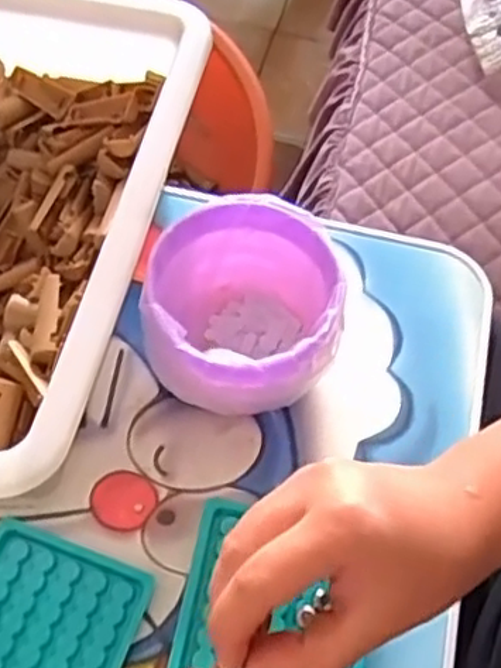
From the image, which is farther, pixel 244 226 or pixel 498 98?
pixel 498 98

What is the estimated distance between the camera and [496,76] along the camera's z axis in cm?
74.6

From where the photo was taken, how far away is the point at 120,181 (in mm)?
500

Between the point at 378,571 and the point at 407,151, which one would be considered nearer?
the point at 378,571

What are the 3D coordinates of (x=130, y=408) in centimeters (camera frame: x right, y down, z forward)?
(-7.4, 4.6, 50.2)

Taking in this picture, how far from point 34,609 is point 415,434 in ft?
0.789

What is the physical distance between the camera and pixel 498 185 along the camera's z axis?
68.8 centimetres

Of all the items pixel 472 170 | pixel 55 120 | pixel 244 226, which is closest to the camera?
pixel 244 226

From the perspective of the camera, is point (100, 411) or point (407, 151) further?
point (407, 151)

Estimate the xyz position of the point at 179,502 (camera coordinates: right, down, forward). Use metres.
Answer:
(-0.041, 0.097, 0.474)

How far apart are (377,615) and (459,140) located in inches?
20.00

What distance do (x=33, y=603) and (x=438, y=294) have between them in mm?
317

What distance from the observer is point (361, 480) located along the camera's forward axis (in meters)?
0.317

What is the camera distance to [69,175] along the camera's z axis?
50.4cm

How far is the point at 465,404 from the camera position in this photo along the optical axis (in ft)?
1.691

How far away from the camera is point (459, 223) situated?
67.8cm

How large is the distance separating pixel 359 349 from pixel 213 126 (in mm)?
473

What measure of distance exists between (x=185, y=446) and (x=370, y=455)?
0.111 m

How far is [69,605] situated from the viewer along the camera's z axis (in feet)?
1.443

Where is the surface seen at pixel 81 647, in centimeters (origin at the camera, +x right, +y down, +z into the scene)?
(-8.8, 16.2, 42.9)

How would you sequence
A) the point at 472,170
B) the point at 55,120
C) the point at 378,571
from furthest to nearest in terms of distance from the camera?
the point at 472,170, the point at 55,120, the point at 378,571

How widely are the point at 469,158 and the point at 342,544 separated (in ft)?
1.615

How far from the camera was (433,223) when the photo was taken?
2.233ft
